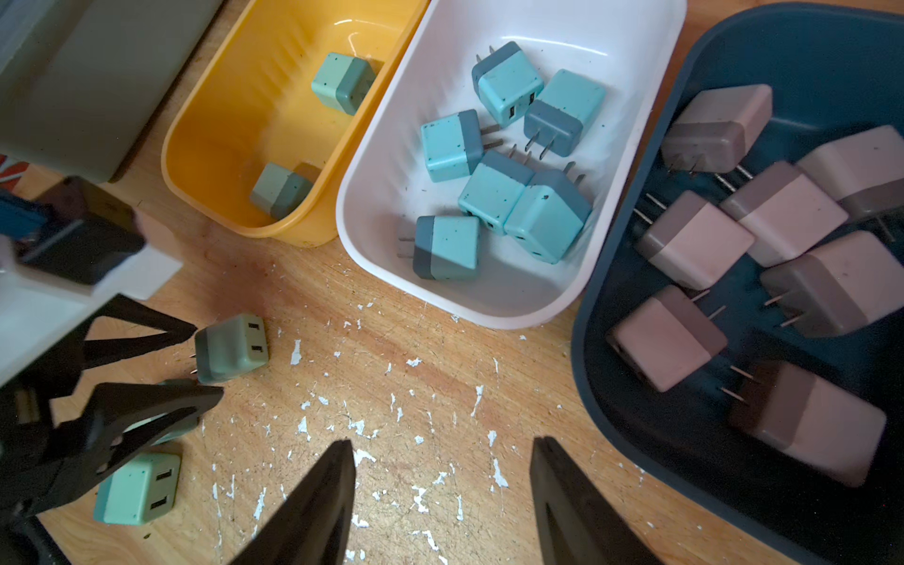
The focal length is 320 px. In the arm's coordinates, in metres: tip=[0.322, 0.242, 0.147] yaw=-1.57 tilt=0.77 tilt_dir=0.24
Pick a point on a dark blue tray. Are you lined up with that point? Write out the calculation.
Dark blue tray: pixel (611, 430)
Spot straight below the gripper: (486, 410)
Gap right in the image ~ 0.064 m
Gap up in the image ~ 0.000 m
Image right, in the arm's axes = (cos(yaw), sin(yaw)) = (cos(-1.57), sin(-1.57)) = (0.001, -1.000)
Image up, in the arm's axes = (-sin(yaw), cos(yaw)) = (1.000, 0.001)
Move = gap right * image right + gap up * image up = 0.064 * (0.001, -1.000) + 0.000 * (1.000, 0.001) = (0.000, -0.064) m
New position = tip + move = (0.322, 0.242) + (0.000, -0.064) = (0.322, 0.178) m
Distance to move = sqrt(0.000**2 + (-0.064)**2) = 0.064 m
Lined up (within 0.02 m)? 0.064 >= 0.02, so no
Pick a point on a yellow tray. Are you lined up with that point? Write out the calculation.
Yellow tray: pixel (220, 162)
Spot straight below the gripper: (486, 410)
Gap right in the image ~ -0.239 m
Gap up in the image ~ 0.198 m
Image right, in the arm's axes = (cos(yaw), sin(yaw)) = (cos(-1.57), sin(-1.57)) = (0.001, -1.000)
Image up, in the arm's axes = (-sin(yaw), cos(yaw)) = (1.000, 0.001)
Move = gap right * image right + gap up * image up = -0.239 * (0.001, -1.000) + 0.198 * (1.000, 0.001) = (0.198, 0.239) m
New position = tip + move = (0.322, 0.242) + (0.198, 0.239) = (0.520, 0.481) m
Distance to move = sqrt(0.198**2 + 0.239**2) = 0.310 m
Lined up (within 0.02 m)? 0.310 >= 0.02, so no
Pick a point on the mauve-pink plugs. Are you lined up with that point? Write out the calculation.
Mauve-pink plugs: pixel (694, 239)
Spot straight below the gripper: (486, 410)
Gap right in the image ~ 0.129 m
Gap up in the image ~ 0.096 m
Image right, in the arm's axes = (cos(yaw), sin(yaw)) = (cos(-1.57), sin(-1.57)) = (0.001, -1.000)
Image up, in the arm's axes = (-sin(yaw), cos(yaw)) = (1.000, 0.001)
Move = gap right * image right + gap up * image up = 0.129 * (0.001, -1.000) + 0.096 * (1.000, 0.001) = (0.096, -0.129) m
New position = tip + move = (0.322, 0.242) + (0.096, -0.129) = (0.418, 0.113) m
Distance to move = sqrt(0.096**2 + (-0.129)**2) = 0.161 m
Lined up (within 0.02 m)? 0.161 >= 0.02, so no
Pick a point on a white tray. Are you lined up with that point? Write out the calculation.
White tray: pixel (391, 195)
Spot straight below the gripper: (486, 410)
Gap right in the image ~ -0.072 m
Gap up in the image ~ 0.154 m
Image right, in the arm's axes = (cos(yaw), sin(yaw)) = (cos(-1.57), sin(-1.57)) = (0.001, -1.000)
Image up, in the arm's axes = (-sin(yaw), cos(yaw)) = (1.000, 0.001)
Move = gap right * image right + gap up * image up = -0.072 * (0.001, -1.000) + 0.154 * (1.000, 0.001) = (0.154, 0.072) m
New position = tip + move = (0.322, 0.242) + (0.154, 0.072) = (0.476, 0.314) m
Distance to move = sqrt(0.154**2 + 0.072**2) = 0.170 m
Lined up (within 0.02 m)? 0.170 >= 0.02, so no
